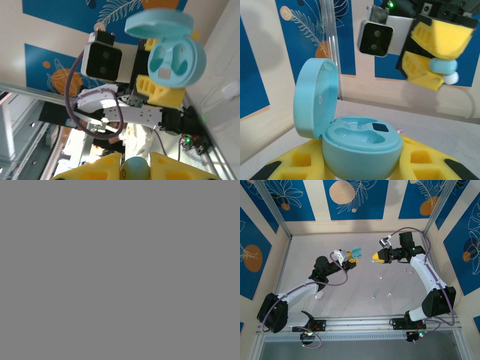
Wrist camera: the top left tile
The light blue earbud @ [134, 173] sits 0.6 inches from the gripper's fingertips.
